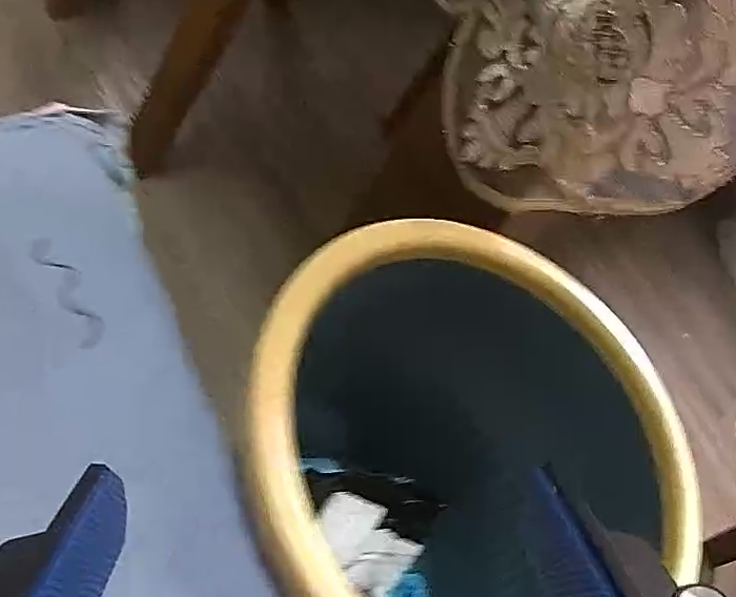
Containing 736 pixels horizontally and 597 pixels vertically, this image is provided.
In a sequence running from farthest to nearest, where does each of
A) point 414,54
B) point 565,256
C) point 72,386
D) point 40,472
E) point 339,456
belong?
1. point 414,54
2. point 565,256
3. point 339,456
4. point 72,386
5. point 40,472

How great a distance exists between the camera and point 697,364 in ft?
3.078

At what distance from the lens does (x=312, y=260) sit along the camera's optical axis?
29.0 cm

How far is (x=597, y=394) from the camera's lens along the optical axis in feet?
1.249

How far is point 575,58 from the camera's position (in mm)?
303

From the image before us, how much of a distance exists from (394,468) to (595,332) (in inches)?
7.09

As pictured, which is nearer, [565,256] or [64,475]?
[64,475]

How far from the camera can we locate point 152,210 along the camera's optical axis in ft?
2.017

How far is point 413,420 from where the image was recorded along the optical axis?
1.448 feet

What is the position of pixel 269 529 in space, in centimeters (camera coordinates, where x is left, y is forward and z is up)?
(3.4, 21.5, -8.1)

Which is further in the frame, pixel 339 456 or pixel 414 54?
pixel 414 54

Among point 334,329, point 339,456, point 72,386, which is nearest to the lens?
point 72,386

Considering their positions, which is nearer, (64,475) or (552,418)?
(64,475)

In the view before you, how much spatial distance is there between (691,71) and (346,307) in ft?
0.699

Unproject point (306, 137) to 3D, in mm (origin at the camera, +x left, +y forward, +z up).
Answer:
(76, 793, 203)

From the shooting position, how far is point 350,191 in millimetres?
771

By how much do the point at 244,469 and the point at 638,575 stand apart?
0.619 feet

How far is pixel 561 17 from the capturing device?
297 millimetres

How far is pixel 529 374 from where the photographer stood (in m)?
0.402

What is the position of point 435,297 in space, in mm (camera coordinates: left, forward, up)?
(-39, 369, 0)

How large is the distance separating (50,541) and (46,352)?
0.551 ft

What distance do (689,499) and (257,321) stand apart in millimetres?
409

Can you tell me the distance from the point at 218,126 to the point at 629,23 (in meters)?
0.551
